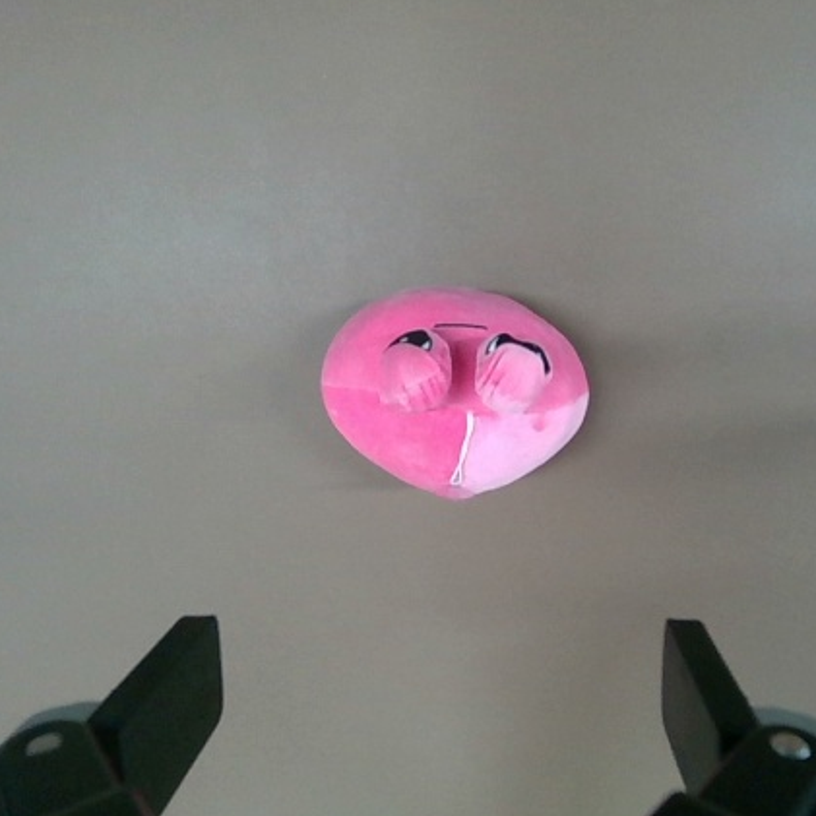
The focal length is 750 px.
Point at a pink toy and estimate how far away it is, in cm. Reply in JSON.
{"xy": [454, 386], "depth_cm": 47.4}
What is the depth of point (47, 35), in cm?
58.3
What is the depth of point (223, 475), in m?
0.632
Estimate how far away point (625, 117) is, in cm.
58.9
